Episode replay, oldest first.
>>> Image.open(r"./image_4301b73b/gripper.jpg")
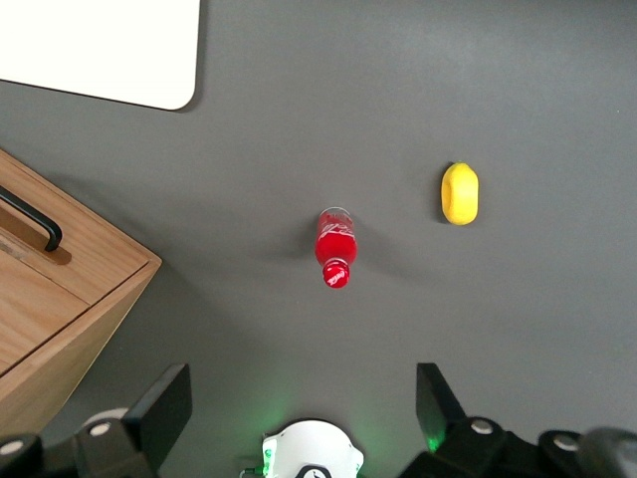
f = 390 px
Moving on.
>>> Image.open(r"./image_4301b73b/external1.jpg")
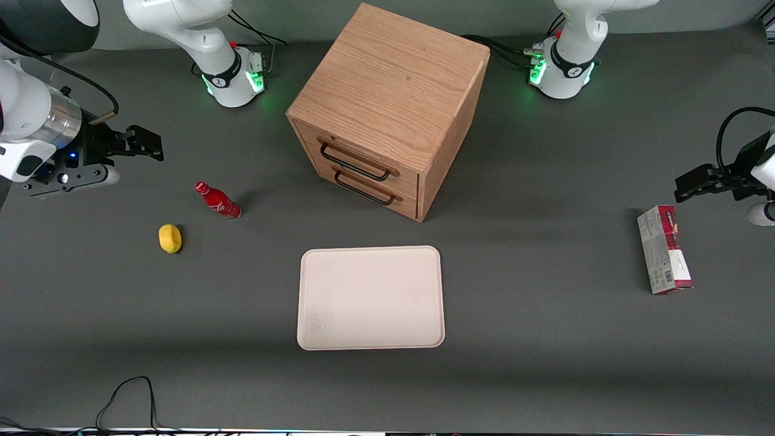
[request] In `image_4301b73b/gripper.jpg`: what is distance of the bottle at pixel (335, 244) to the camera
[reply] 17.4 inches
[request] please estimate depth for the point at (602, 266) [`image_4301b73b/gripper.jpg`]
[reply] 23.2 inches
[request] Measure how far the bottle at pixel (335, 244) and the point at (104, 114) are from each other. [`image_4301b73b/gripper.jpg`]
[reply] 14.7 inches
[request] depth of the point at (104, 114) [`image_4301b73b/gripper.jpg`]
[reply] 20.7 inches
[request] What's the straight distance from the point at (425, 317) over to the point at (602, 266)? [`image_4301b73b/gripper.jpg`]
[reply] 11.1 inches
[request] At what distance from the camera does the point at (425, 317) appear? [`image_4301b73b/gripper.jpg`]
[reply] 24.5 inches
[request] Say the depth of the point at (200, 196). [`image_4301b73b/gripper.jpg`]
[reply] 22.1 inches
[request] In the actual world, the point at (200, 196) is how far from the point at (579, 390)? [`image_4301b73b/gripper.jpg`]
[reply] 28.4 inches
